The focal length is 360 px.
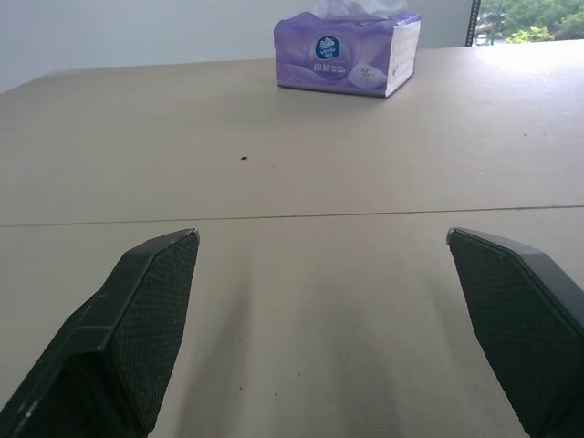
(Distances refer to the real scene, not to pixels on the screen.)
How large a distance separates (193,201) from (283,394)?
12.0cm

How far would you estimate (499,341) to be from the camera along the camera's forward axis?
7.7 centimetres

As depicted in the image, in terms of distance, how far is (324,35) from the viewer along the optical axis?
0.33 meters

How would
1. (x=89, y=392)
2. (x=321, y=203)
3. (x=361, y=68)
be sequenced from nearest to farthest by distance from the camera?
1. (x=89, y=392)
2. (x=321, y=203)
3. (x=361, y=68)

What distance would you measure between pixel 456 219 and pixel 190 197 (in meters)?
0.14

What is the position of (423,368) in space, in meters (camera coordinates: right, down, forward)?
(0.040, 0.045, 0.109)

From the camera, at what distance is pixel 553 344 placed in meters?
0.06

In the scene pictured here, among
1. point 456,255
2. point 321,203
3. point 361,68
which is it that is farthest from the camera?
point 361,68

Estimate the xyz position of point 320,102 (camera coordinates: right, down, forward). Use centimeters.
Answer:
(2.6, -11.0, 33.8)

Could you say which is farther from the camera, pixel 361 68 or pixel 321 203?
pixel 361 68

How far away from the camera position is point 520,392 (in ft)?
0.23

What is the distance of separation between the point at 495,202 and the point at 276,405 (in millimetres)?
141

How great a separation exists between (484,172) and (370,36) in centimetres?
17.7

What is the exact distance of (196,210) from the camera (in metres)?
0.19

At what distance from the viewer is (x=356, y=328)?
123mm

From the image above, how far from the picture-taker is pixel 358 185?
19.8 cm

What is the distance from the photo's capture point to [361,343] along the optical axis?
0.12 metres

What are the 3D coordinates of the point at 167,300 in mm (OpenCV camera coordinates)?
(-27, 18, 78)

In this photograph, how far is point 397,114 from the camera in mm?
299

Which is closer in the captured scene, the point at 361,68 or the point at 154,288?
the point at 154,288

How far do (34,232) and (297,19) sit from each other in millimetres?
294

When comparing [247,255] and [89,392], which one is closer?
[89,392]
